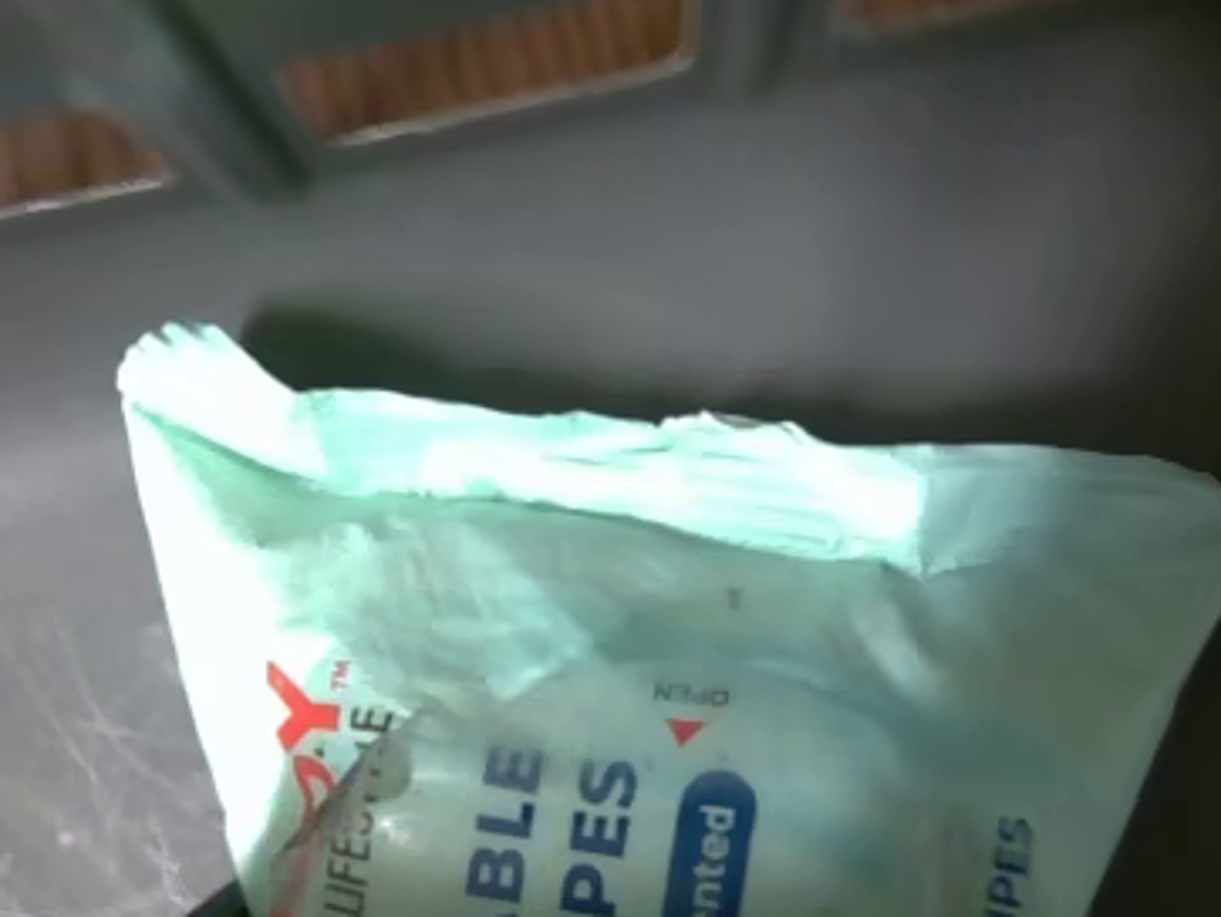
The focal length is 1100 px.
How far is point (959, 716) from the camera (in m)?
0.07
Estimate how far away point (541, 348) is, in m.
0.10
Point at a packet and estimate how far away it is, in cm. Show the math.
Location: (679, 696)
Opposite edges: (201, 733), (1107, 859)
Size in pixels = √((1107 − 201)² + (859 − 733)²) = 915 px
Actual size ≈ 6.1 cm
Depth = focal length × actual size / size in pixels = 1100 × 6.1 / 915 = 7.3 cm
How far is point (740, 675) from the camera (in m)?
0.07
